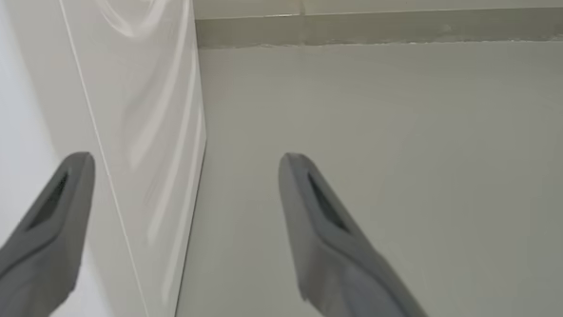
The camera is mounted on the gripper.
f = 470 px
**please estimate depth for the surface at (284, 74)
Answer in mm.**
Roughly 1012 mm.

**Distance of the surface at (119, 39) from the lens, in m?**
Roughly 0.33 m.

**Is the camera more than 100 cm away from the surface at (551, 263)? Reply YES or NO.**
NO.

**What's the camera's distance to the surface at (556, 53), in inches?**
Roughly 43 in.

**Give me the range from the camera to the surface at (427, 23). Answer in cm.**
Roughly 109 cm.

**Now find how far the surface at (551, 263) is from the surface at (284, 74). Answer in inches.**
Roughly 22 in.

